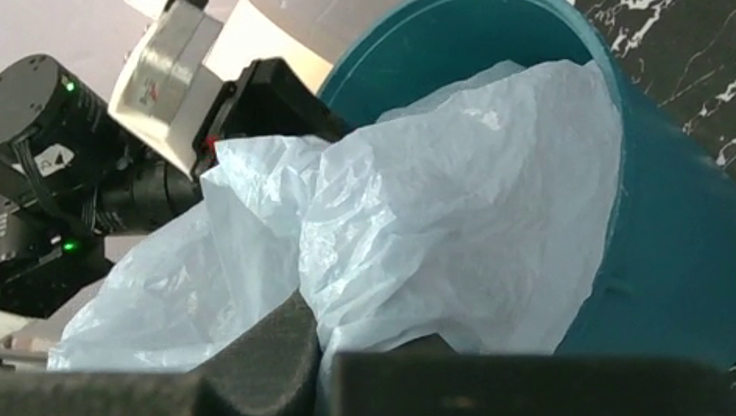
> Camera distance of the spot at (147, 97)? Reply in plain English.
Along the camera's viewing axis, the spot at (147, 97) is 31.0 centimeters out.
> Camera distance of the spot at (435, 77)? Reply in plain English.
Along the camera's viewing axis, the spot at (435, 77) is 44.5 centimeters out.
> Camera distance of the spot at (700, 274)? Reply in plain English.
Along the camera's viewing axis, the spot at (700, 274) is 35.4 centimeters out.
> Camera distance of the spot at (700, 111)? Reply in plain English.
Along the camera's viewing axis, the spot at (700, 111) is 53.4 centimeters out.
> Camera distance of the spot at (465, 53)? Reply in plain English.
Along the camera's viewing axis, the spot at (465, 53) is 42.5 centimeters out.
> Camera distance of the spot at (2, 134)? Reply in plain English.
Along the camera's viewing axis, the spot at (2, 134) is 33.0 centimeters out.
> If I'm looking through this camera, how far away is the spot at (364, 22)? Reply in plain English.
Along the camera's viewing axis, the spot at (364, 22) is 85.5 centimeters out.
